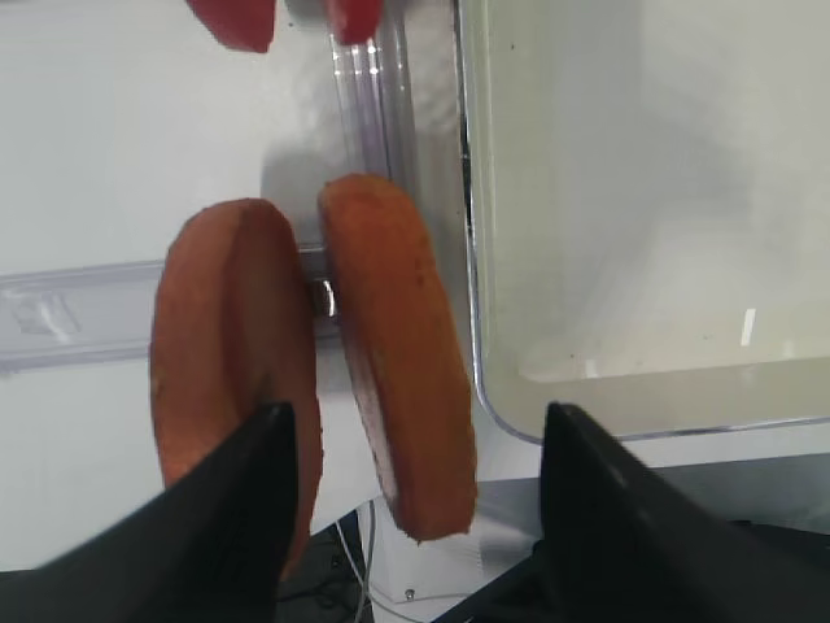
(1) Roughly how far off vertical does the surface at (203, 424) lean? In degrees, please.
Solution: Roughly 67 deg.
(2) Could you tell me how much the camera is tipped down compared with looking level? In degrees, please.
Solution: Roughly 64 deg.
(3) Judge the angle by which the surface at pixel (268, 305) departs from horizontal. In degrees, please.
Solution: Roughly 90 deg.
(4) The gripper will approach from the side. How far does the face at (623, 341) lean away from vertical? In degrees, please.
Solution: Roughly 89 deg.
